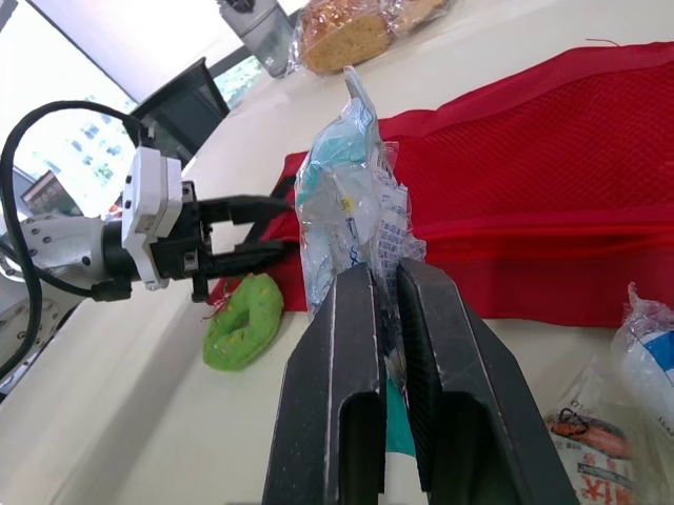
Tell me the distance from the viewpoint to point (259, 228). (in cm) Leave out the unit.
36.9
Can you measure point (5, 266) to point (259, 228), in cm? Leave out the unit.
18.2
What's the depth to point (563, 440), in cm? Leave out the unit.
13.7
Where along the depth axis is point (174, 363), counting from the camera, in cm? Leave out the unit.
33.7
